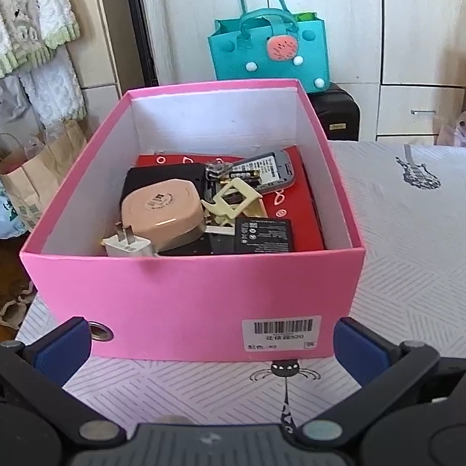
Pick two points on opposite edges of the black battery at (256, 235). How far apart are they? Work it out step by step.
Real size: about 4.9 cm
Opposite edges: (235, 235), (292, 235)
Apparent size = 292 - 235 = 57 px
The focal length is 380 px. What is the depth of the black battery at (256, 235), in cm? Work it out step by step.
Depth = focal length * real size / apparent size = 380 * 4.9 / 57 = 32.7 cm
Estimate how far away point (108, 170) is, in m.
0.378
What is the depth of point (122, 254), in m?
0.301
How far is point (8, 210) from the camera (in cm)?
120.9
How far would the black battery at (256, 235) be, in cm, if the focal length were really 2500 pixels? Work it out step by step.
Depth = focal length * real size / apparent size = 2500 * 4.9 / 57 = 214.9 cm
